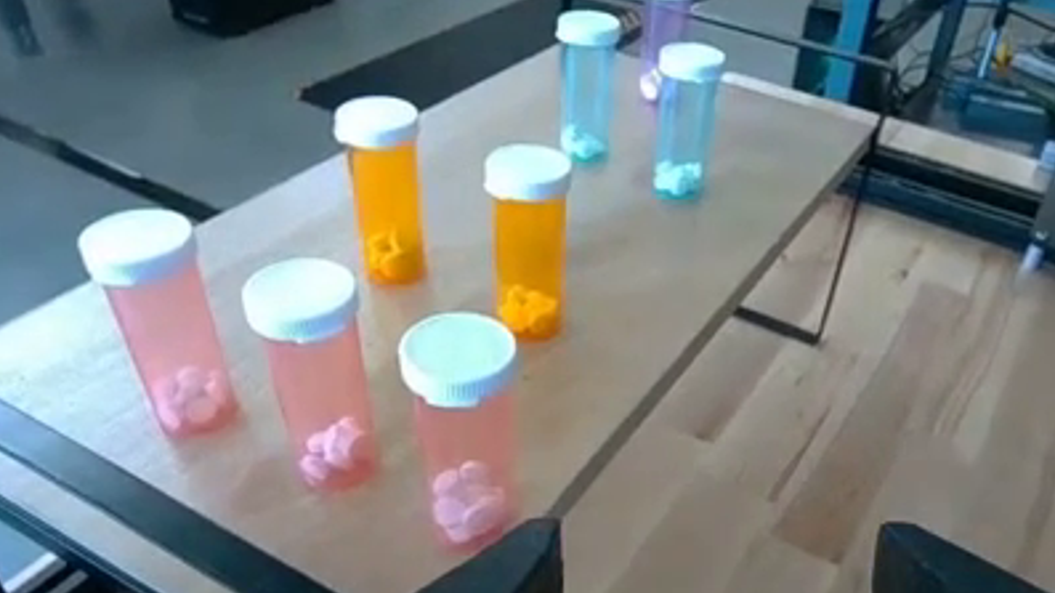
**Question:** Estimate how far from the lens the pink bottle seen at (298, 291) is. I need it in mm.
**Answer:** 208 mm

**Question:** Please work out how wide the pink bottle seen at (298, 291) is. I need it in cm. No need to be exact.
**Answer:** 2 cm

